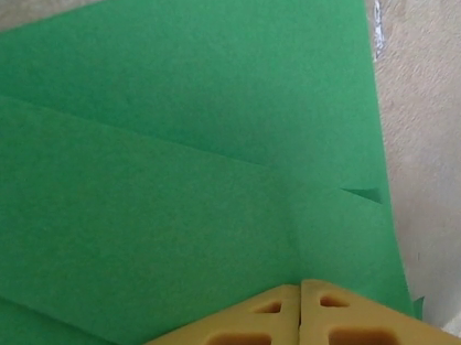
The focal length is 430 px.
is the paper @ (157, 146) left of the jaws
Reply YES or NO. YES.
